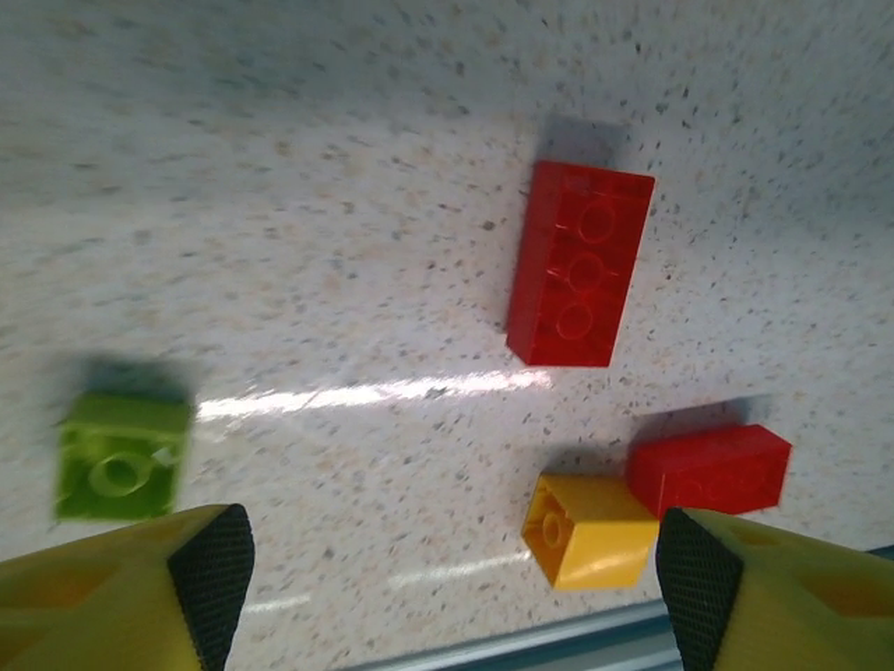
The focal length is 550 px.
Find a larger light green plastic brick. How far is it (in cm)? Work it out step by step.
Location: (122, 446)
Edge pixels: (116, 519), (129, 397)
Span in pixels = √((129 − 116)² + (519 − 397)²) = 123 px
Physical span ≈ 3.5 cm
Distance from the camera = focal length × physical span ÷ span in pixels = 550 × 3.5 ÷ 123 = 15.7 cm
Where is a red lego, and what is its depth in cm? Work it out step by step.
Location: (584, 220)
Edge pixels: (561, 365), (595, 168)
Span in pixels = √((595 − 561)² + (365 − 168)²) = 200 px
Physical span ≈ 6.3 cm
Distance from the camera = focal length × physical span ÷ span in pixels = 550 × 6.3 ÷ 200 = 17.3 cm
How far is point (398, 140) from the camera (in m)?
0.163
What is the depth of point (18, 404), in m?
0.160
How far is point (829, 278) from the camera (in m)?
0.230
